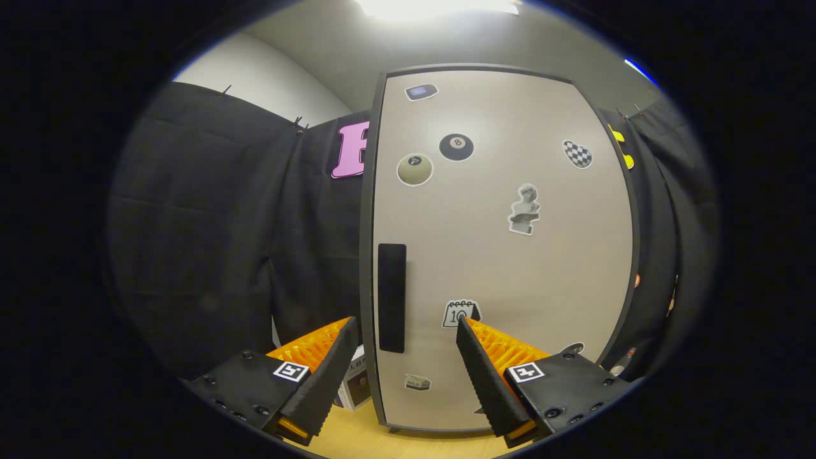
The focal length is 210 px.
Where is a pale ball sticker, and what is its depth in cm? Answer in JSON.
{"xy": [415, 169], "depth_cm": 24.1}
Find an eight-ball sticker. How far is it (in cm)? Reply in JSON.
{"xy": [456, 147], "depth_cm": 23.0}
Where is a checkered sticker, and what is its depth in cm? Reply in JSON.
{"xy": [577, 153], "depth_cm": 18.7}
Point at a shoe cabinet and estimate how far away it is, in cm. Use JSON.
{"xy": [373, 191], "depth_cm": 25.3}
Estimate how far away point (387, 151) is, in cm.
25.1
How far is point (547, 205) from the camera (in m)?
0.201
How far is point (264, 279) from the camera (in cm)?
81.4
